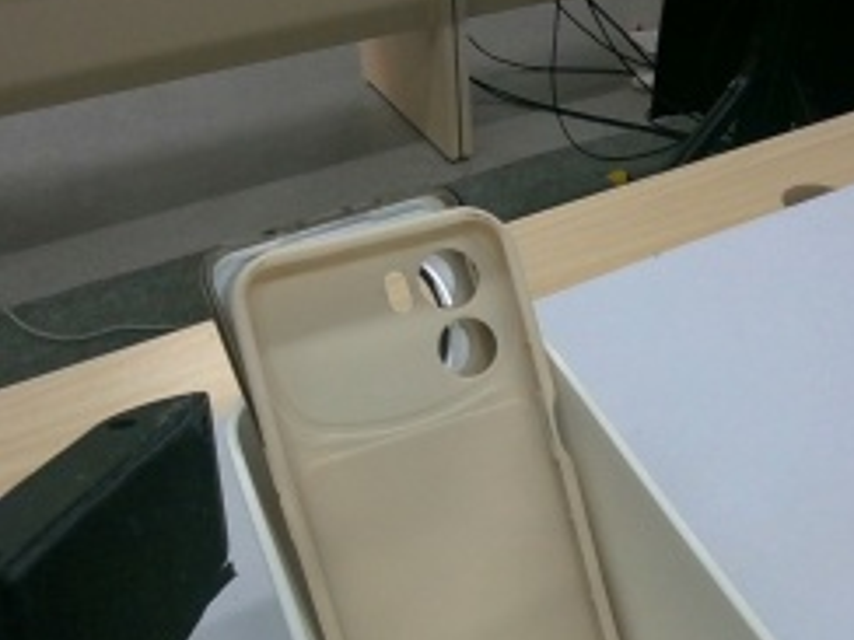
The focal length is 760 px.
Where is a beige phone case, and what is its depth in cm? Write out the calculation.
Location: (383, 340)
Edge pixels: (292, 545), (567, 463)
Apparent size = √((567 - 292)² + (545 - 463)²) = 287 px
True size ≈ 8.2 cm
Depth = focal length · true size / apparent size = 760 · 8.2 / 287 = 21.7 cm
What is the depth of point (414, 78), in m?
1.847
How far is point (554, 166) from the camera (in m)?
1.811
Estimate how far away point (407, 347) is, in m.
0.223
